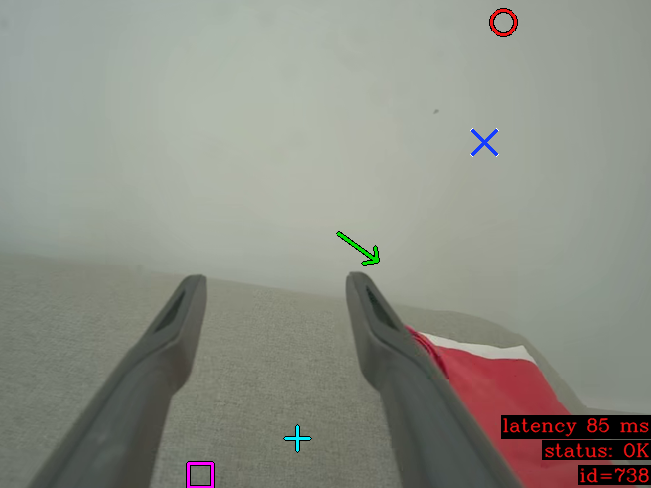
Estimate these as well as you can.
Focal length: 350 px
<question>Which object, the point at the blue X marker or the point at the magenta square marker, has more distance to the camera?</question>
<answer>point at the blue X marker</answer>
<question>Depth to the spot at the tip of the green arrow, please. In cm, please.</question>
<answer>54.9</answer>
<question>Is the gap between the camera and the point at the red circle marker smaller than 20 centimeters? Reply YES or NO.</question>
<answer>NO</answer>
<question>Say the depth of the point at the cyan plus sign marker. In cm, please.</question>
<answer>22.0</answer>
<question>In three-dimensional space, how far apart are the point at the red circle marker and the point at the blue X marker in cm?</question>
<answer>13.3</answer>
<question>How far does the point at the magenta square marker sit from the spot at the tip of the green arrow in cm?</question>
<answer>40.9</answer>
